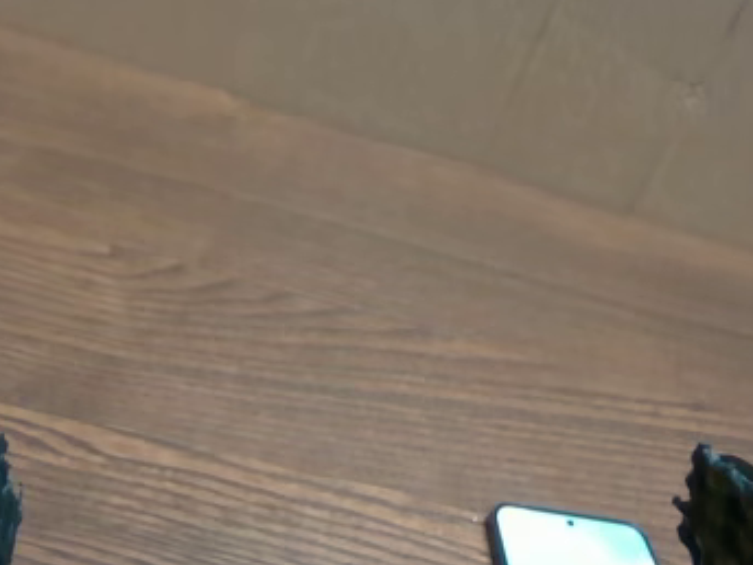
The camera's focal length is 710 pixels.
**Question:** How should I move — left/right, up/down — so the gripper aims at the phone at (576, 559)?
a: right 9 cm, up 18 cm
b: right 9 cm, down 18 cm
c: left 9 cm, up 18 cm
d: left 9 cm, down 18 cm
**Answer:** b

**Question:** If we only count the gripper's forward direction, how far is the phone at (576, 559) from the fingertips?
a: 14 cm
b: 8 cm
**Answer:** a

